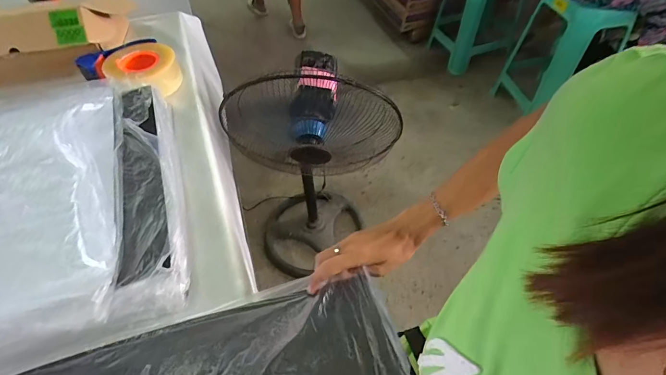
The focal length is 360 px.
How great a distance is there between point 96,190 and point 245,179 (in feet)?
3.498

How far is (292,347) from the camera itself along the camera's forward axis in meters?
0.375

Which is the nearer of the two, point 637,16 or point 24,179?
point 24,179

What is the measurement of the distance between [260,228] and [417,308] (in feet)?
2.331

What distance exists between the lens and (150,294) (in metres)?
0.396

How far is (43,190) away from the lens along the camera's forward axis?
484mm

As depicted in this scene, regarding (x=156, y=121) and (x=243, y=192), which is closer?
(x=156, y=121)

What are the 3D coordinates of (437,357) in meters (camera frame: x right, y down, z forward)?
(0.076, 0.125, 0.265)

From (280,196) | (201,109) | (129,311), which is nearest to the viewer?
(129,311)

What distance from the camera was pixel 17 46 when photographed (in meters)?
0.676

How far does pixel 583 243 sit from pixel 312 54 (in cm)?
81.4

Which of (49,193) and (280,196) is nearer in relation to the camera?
(49,193)

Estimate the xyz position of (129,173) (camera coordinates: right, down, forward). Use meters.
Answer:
(-0.288, -0.020, 0.513)

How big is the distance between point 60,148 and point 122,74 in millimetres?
188

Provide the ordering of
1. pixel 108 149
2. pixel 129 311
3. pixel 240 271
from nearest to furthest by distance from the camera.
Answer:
pixel 129 311 < pixel 240 271 < pixel 108 149

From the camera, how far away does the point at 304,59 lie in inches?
34.44

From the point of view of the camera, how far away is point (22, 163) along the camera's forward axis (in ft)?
1.695

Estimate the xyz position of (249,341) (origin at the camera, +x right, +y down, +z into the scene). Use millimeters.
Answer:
(-88, 162, 380)

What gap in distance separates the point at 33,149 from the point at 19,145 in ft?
0.080

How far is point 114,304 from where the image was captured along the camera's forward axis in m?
0.389

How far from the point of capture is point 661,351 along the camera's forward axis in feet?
0.465

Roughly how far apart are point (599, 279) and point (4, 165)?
687 mm

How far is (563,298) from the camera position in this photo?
0.551 ft
